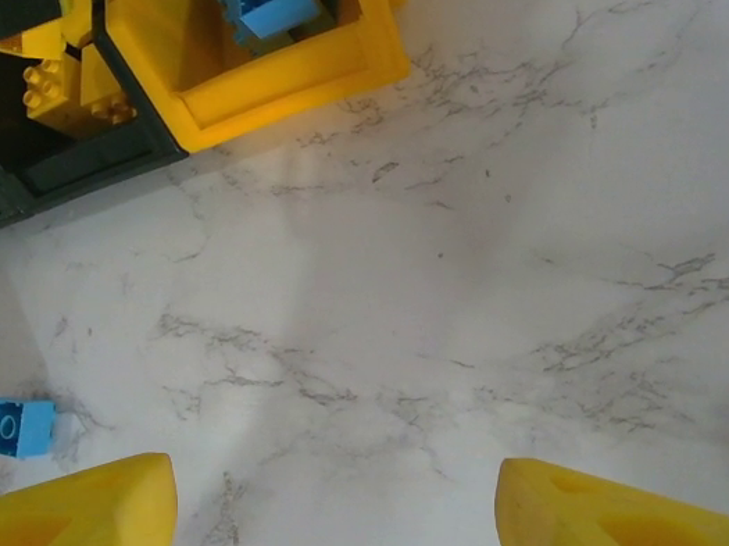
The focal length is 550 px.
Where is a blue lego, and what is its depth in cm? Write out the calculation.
Pixel: (20, 425)
Opposite edges: (15, 456), (24, 401)
Size in pixels = √((24 - 15)² + (456 - 401)²) = 56 px
Physical size ≈ 3.1 cm
Depth = focal length × physical size / size in pixels = 550 × 3.1 / 56 = 30.4 cm
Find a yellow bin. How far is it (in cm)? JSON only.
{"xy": [211, 92], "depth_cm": 25.6}
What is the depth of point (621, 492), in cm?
7.6
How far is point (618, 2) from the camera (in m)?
0.225
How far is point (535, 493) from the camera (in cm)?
7.6
